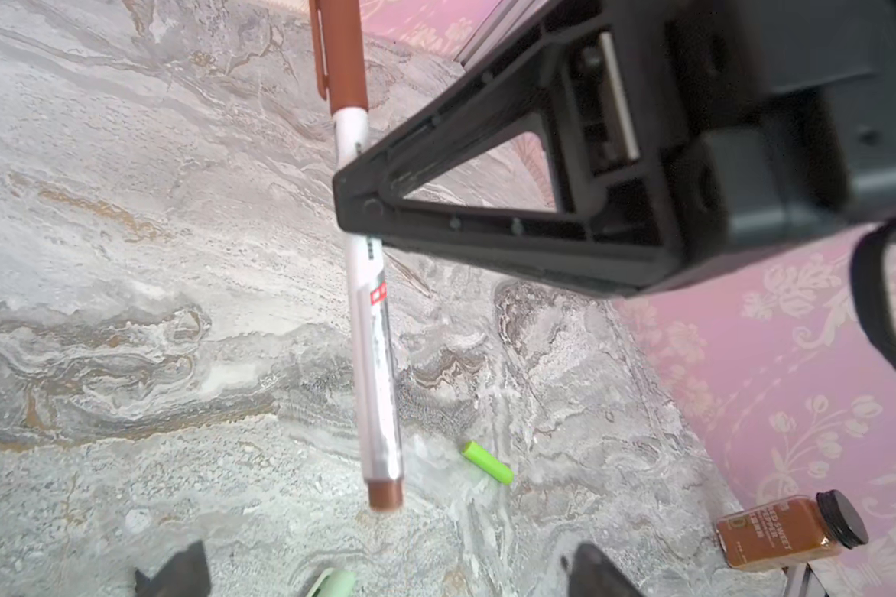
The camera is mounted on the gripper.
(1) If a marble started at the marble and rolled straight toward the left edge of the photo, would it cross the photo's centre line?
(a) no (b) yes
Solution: a
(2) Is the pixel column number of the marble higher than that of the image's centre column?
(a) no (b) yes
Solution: a
